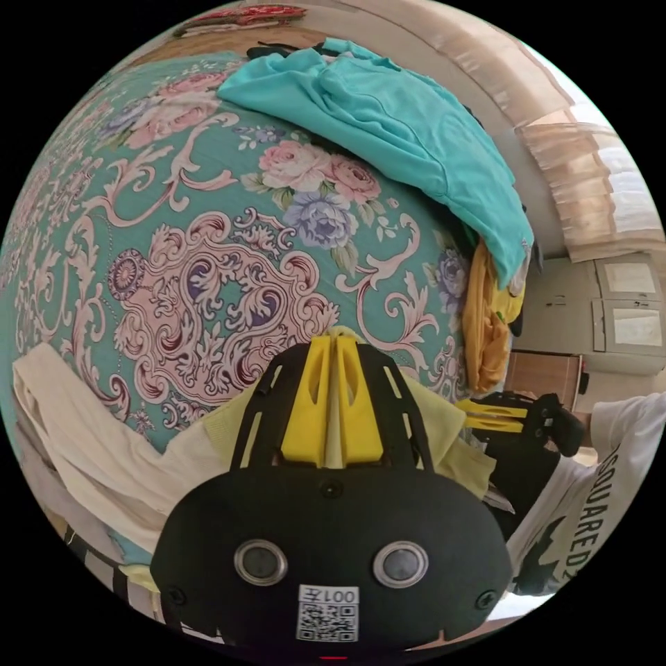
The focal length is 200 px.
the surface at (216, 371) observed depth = 6.5 inches
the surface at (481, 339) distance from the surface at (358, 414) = 14.0 inches
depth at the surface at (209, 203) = 5.9 inches
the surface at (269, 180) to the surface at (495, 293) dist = 17.9 inches
